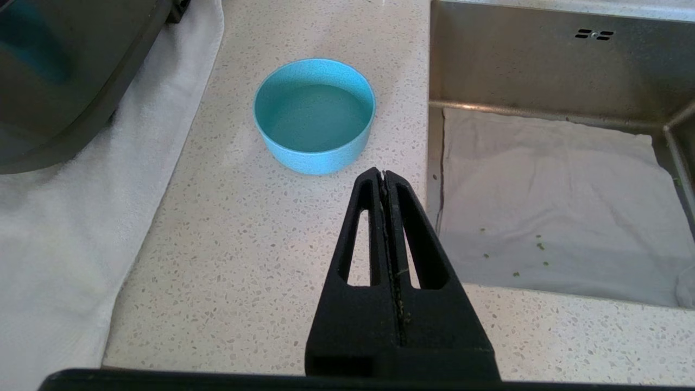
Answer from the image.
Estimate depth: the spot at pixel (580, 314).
It's roughly 11.7 inches from the lens.
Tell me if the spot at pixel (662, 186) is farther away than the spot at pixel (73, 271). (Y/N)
Y.
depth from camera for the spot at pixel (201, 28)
Roughly 16.6 inches from the viewpoint.
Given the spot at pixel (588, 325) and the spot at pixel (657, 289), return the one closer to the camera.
Closer: the spot at pixel (588, 325)
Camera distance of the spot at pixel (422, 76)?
The depth is 16.8 inches.
